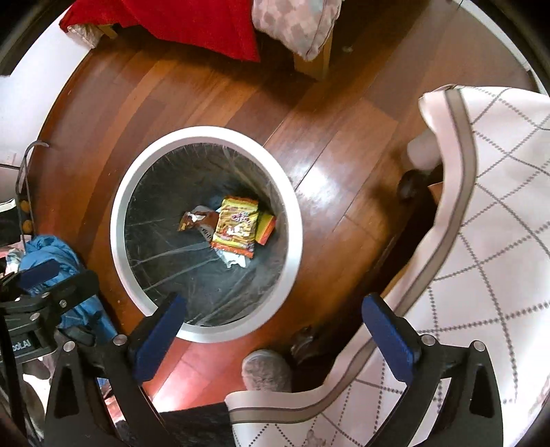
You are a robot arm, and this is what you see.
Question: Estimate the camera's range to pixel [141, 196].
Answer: 252 mm

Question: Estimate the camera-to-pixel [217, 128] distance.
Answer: 205 mm

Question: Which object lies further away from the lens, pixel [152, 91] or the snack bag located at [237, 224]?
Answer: Pixel [152, 91]

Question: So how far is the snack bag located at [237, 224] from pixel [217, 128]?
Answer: 201 mm

